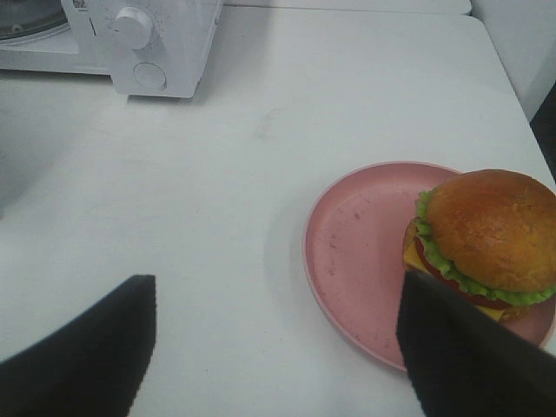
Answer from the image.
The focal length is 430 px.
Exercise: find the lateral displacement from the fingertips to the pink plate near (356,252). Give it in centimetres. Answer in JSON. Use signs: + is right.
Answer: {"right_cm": 7.7}
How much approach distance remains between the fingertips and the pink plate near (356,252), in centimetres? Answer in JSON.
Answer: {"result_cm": 24.8}
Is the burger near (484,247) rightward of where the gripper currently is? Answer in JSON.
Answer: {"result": true}
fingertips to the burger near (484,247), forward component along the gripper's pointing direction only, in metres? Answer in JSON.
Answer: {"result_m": 0.167}
